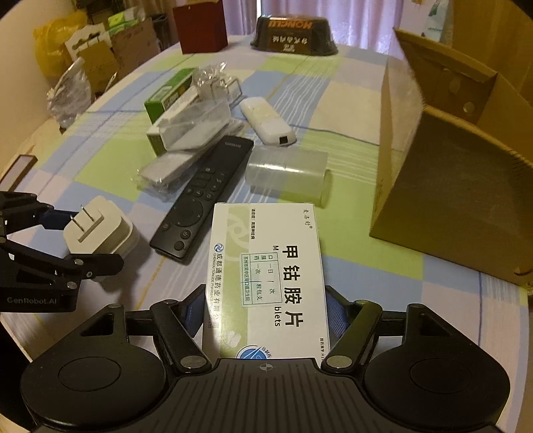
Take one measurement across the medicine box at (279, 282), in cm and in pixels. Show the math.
Real size ≈ 6.3 cm
Endpoints: (206, 281), (323, 284)
Apparent size = sqrt((323 - 206)^2 + (284 - 281)^2) = 117 px
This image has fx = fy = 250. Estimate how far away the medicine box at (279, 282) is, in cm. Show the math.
Depth = focal length * real size / apparent size = 250 * 6.3 / 117 = 13.5 cm
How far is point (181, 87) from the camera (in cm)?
29.3
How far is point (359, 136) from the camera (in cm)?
28.8
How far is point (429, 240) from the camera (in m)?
0.179
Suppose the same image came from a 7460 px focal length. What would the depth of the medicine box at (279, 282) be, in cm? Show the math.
Depth = focal length * real size / apparent size = 7460 * 6.3 / 117 = 401.7 cm
